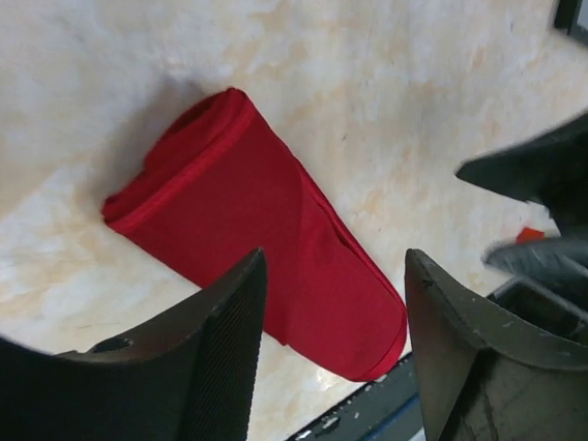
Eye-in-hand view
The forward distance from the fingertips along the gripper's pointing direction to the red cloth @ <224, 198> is 6 centimetres.
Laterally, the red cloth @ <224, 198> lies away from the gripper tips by 5 centimetres left.
